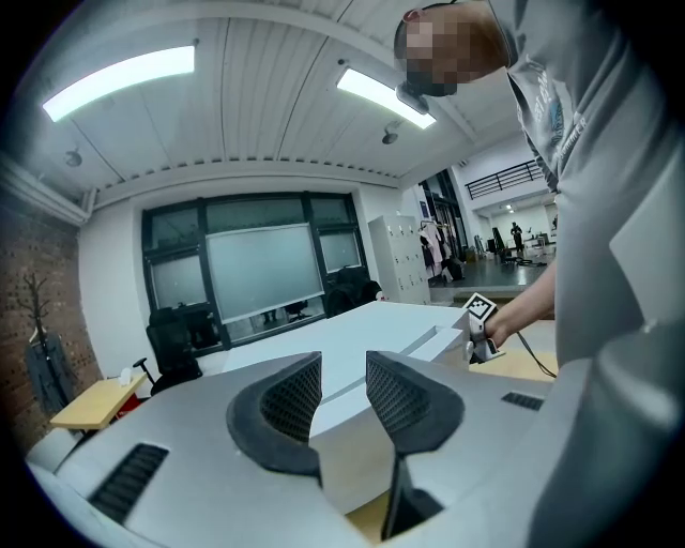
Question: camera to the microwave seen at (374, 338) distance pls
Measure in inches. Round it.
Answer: It's about 11 inches away.

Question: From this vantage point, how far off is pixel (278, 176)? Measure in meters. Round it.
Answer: 2.16 meters from the camera.

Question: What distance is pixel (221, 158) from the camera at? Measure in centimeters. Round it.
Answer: The depth is 161 centimeters.

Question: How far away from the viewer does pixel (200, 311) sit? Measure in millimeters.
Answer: Around 1793 millimeters.

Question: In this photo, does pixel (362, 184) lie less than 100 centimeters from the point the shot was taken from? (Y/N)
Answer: N

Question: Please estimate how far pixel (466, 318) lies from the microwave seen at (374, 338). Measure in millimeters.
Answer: About 197 millimeters apart.

